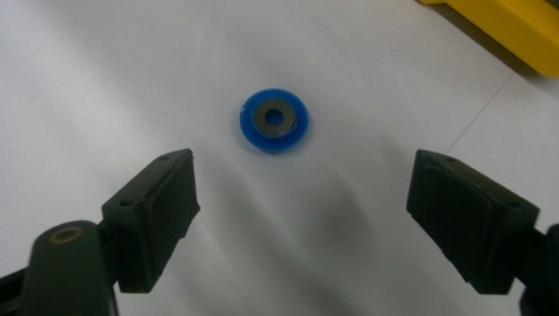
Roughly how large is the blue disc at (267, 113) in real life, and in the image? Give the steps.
True size ≈ 2.8 cm
Edges: (250, 97), (296, 142)
Size in pixels = √((296 - 250)² + (142 - 97)²) = 64 px
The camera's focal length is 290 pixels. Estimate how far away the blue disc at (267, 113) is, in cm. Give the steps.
Distance from the camera = focal length × true size / size in pixels = 290 × 2.8 / 64 = 12.7 cm
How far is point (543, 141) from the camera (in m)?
0.134
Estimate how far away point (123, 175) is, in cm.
11.9
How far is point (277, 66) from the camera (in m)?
0.137
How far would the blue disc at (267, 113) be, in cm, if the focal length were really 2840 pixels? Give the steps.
Distance from the camera = focal length × true size / size in pixels = 2840 × 2.8 / 64 = 124.2 cm
